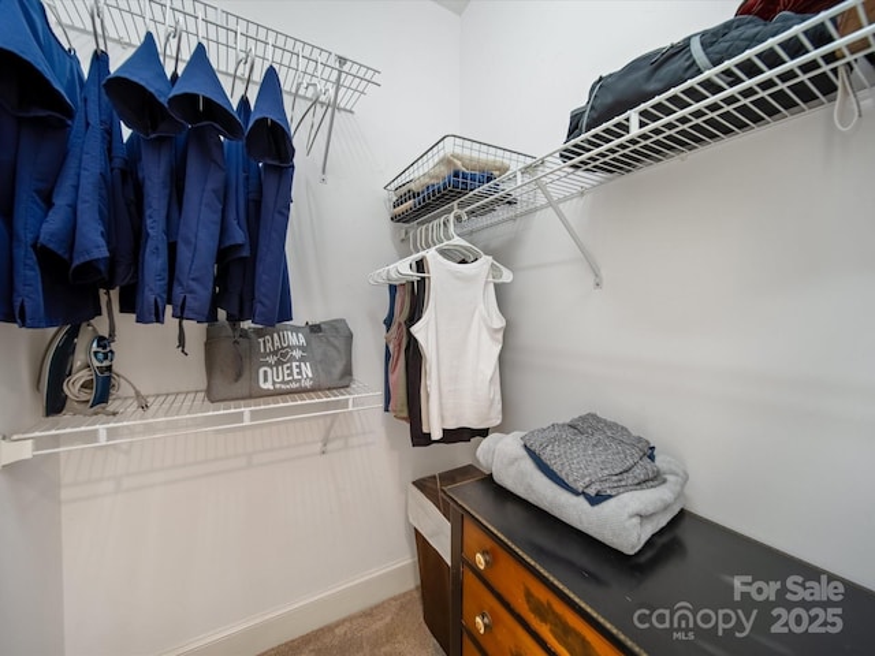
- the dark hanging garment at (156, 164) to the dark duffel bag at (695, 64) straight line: 108.6 cm
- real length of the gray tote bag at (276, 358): 44.3 cm
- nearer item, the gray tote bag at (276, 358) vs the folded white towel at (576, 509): the folded white towel
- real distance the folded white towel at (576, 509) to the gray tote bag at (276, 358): 91.0 cm
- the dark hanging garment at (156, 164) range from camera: 90.0 cm
